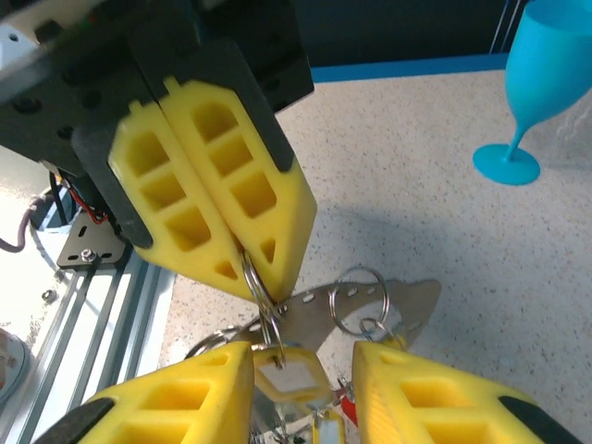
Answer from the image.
- If the blue goblet at pixel [549, 60] and the yellow key tag at pixel [301, 381] were towed in a line straight toward the camera, would the yellow key tag at pixel [301, 381] be in front?
= yes
- To switch this shot from landscape to portrait, suppose you rotate it a quarter turn to the right, clockwise. Would the blue goblet at pixel [549, 60] then sit above or below the yellow key tag at pixel [301, 381]?
= below
- If depth is the z coordinate along the optical axis, pointing away from the lens, is the depth of the yellow key tag at pixel [301, 381] higher than that of the blue goblet at pixel [549, 60]?
= no
